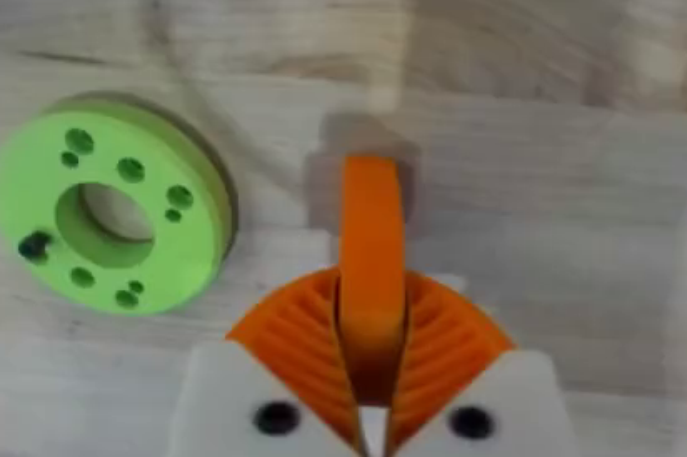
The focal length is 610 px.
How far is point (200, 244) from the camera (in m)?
0.234
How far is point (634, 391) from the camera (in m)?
0.287
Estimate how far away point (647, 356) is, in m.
0.274
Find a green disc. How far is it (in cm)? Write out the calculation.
Location: (97, 142)
Edge pixels: (29, 123), (199, 293)
Apparent span = √((199 - 29)² + (293 - 123)²) = 240 px
Real span ≈ 8.6 cm
Distance from the camera = focal length · real span / apparent span = 610 · 8.6 / 240 = 21.9 cm
